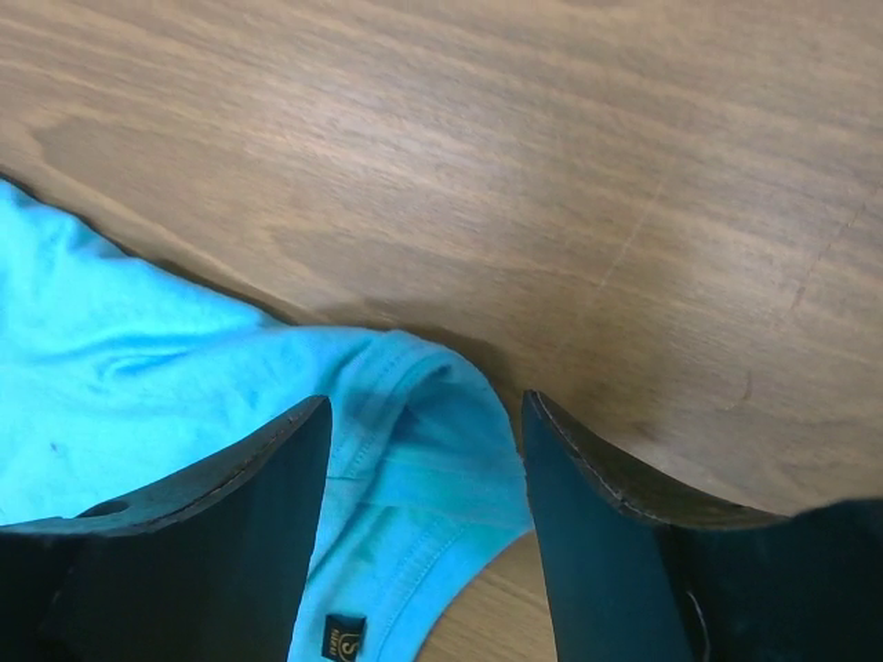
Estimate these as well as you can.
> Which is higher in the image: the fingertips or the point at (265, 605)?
the fingertips
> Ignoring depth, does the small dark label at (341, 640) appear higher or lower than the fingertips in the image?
lower
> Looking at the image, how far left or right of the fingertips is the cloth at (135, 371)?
0.108 m to the left
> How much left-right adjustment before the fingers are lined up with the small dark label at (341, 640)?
0.034 m to the left
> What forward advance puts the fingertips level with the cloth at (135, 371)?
0.037 m
